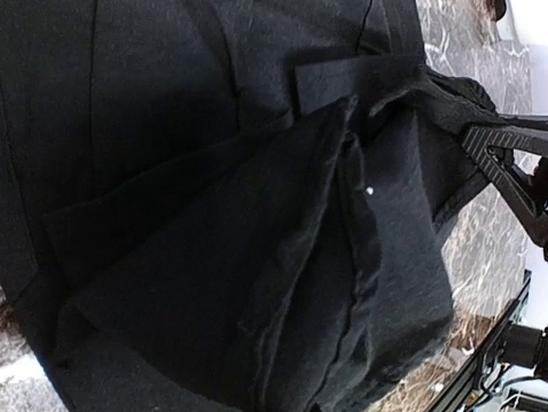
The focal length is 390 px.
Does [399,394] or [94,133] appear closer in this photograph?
[94,133]

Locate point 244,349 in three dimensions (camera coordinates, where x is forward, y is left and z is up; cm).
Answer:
(8.3, 0.7, -3.2)

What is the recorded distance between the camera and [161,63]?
123 mm

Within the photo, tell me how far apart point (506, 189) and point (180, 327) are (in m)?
0.19

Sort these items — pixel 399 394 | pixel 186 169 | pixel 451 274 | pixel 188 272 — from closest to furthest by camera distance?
pixel 188 272
pixel 186 169
pixel 399 394
pixel 451 274

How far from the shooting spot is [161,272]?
0.10 metres

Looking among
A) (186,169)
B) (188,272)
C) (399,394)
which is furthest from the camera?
(399,394)

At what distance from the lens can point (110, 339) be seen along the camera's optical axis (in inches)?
4.53

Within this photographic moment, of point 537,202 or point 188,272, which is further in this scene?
point 537,202

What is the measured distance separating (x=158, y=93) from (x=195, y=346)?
0.08 metres

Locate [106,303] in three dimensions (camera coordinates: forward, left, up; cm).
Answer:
(10.0, 4.6, -2.7)

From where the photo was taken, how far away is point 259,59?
0.482ft

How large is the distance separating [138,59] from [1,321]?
0.10 m

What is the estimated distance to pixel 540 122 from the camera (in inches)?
7.19

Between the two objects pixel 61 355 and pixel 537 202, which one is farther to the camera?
pixel 537 202

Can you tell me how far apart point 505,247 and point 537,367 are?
0.18 m

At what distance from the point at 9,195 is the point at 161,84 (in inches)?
2.40

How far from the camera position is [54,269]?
4.35 inches

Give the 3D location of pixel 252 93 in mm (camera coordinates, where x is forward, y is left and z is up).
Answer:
(148, 8, 43)

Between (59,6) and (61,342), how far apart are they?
0.352 ft

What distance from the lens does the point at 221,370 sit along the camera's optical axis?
84 millimetres

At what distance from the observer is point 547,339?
1.428 feet

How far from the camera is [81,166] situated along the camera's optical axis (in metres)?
0.11
